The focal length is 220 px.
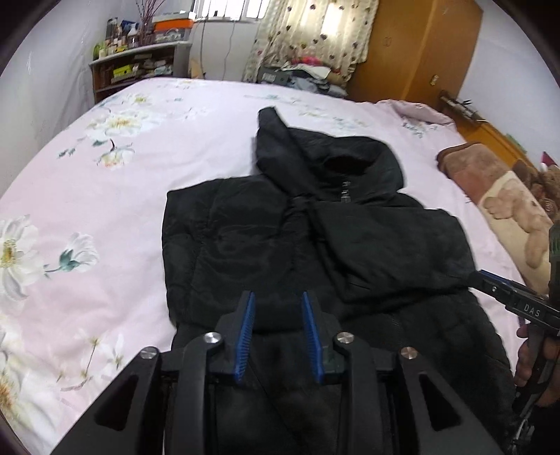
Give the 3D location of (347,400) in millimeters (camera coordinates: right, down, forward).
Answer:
(20, 45, 46)

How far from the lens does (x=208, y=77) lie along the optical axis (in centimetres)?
137.2

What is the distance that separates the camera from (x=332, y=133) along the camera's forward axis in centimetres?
54.9

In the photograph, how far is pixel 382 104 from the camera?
104.0 cm

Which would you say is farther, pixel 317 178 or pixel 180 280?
pixel 317 178

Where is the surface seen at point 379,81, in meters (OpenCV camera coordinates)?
(0.774, -1.192, 1.141)

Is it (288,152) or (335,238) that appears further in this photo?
(288,152)

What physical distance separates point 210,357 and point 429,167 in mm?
871

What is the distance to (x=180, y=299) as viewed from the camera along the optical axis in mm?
164

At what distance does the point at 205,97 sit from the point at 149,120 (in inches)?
10.20

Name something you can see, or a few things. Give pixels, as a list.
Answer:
- black hooded puffer jacket (280,238)
- cluttered shelf (137,67)
- pink floral bed sheet (88,210)
- wooden wardrobe (420,46)

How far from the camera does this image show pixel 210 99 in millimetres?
558

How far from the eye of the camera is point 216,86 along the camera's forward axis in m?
0.690

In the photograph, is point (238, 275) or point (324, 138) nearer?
point (238, 275)

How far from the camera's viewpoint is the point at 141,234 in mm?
218

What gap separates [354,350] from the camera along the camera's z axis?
0.218 feet

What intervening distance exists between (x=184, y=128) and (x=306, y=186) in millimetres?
310

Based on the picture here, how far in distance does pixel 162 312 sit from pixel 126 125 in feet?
1.467
